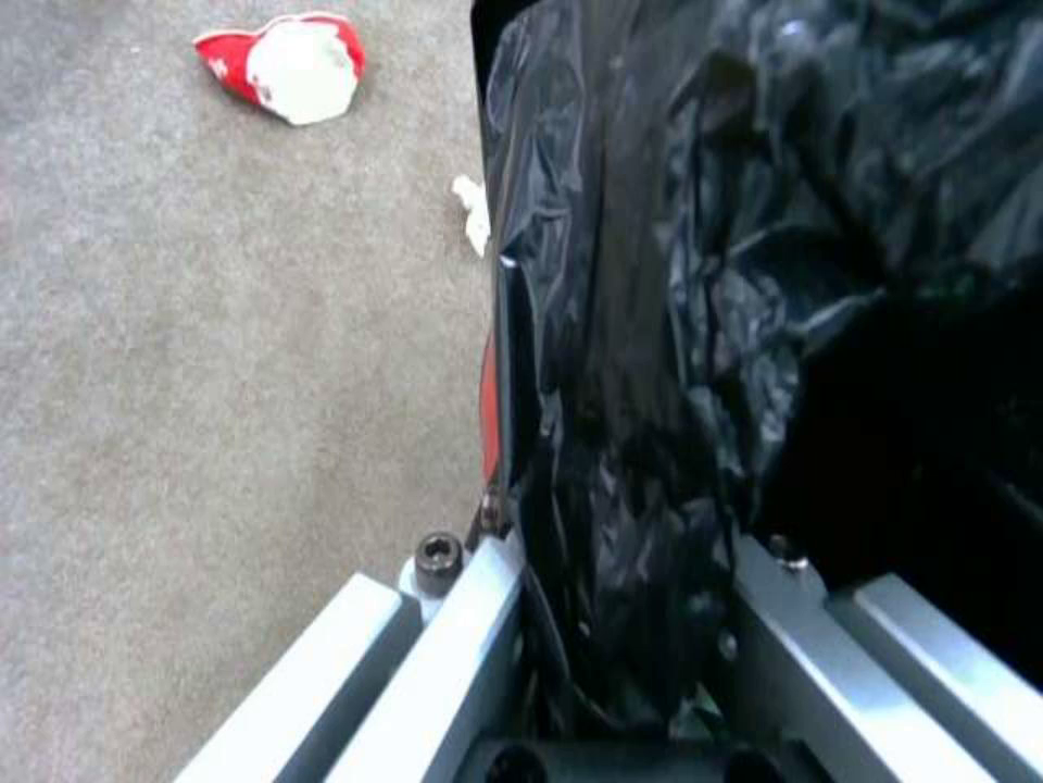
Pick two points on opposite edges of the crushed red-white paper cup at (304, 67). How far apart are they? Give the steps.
Actual size ≈ 14.2 cm
Opposite edges: (224, 85), (364, 54)
Apparent size = √((364 − 224)² + (85 − 54)²) = 143 px
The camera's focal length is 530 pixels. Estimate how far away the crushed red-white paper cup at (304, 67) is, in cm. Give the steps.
Distance from the camera = focal length × actual size ÷ apparent size = 530 × 14.2 ÷ 143 = 52.6 cm
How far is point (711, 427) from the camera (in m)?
0.064
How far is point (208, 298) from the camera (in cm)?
44.8
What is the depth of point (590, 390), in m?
0.073
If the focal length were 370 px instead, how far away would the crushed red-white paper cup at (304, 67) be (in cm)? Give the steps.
Distance from the camera = focal length × actual size ÷ apparent size = 370 × 14.2 ÷ 143 = 36.7 cm
